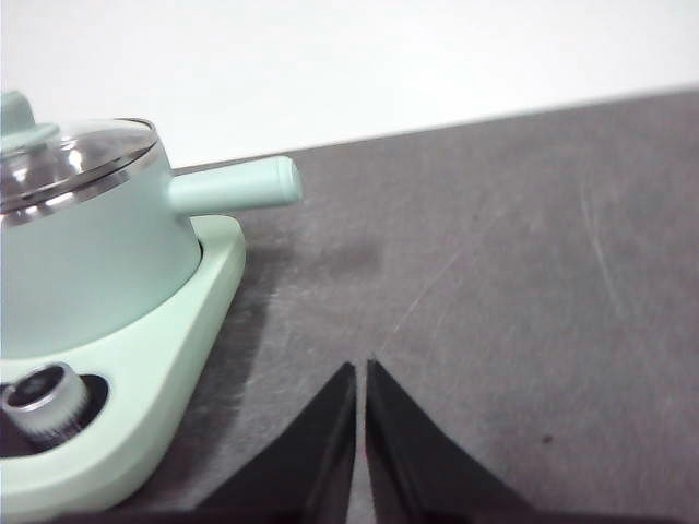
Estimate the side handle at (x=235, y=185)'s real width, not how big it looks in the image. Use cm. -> 2.8 cm
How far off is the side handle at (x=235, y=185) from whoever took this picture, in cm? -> 30.4 cm
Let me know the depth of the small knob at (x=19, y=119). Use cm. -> 28.7 cm
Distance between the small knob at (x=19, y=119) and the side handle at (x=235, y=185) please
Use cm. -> 12.8 cm
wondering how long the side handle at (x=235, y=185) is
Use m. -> 0.083 m
